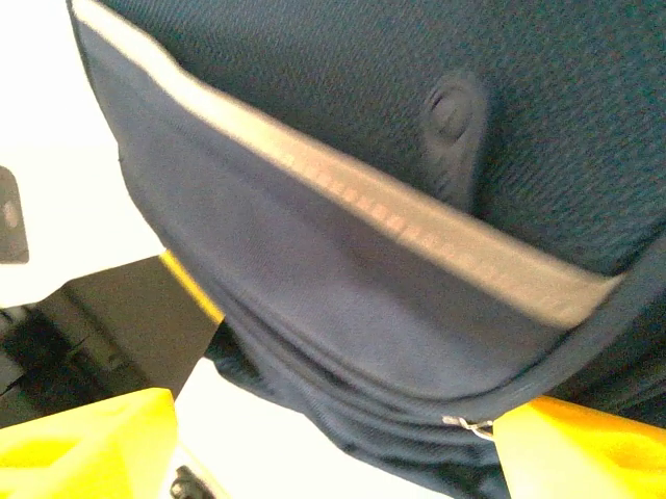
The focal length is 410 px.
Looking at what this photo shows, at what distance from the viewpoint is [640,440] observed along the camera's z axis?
6.9 cm

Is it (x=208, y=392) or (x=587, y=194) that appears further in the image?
(x=208, y=392)

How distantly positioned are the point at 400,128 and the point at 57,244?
583mm

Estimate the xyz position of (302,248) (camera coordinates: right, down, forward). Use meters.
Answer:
(-0.007, -0.001, 0.096)

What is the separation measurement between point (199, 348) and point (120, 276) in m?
0.04

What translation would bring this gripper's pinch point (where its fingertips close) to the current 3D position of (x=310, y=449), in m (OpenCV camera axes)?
(-0.015, 0.096, 0.180)

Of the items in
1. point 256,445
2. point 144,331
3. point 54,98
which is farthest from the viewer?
point 54,98

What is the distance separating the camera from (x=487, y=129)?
67 millimetres

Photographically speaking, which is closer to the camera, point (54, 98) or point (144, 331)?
point (144, 331)

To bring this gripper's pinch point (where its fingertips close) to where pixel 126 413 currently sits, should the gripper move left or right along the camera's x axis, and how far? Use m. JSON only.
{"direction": "left", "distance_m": 0.039}

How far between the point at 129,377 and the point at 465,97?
14.6 centimetres

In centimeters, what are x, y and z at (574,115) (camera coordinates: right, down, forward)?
(3.7, -2.1, 6.2)

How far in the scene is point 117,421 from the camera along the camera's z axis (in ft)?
0.24

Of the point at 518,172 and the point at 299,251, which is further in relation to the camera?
the point at 299,251

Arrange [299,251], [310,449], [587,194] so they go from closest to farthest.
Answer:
[587,194], [299,251], [310,449]

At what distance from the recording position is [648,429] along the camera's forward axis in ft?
0.23

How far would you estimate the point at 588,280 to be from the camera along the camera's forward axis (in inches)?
2.50

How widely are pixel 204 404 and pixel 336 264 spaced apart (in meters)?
0.35

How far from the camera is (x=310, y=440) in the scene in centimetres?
27.0

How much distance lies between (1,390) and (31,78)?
1.680 feet

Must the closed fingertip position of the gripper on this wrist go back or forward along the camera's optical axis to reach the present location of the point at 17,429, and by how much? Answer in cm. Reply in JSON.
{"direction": "back", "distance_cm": 2.3}

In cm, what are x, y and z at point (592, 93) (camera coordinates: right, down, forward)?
(3.8, -2.4, 6.0)

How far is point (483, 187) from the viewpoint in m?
0.07

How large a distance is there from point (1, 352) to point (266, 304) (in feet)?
0.27

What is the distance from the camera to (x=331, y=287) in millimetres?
95

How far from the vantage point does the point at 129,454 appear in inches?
2.94

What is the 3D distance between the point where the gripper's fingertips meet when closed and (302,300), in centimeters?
2.6
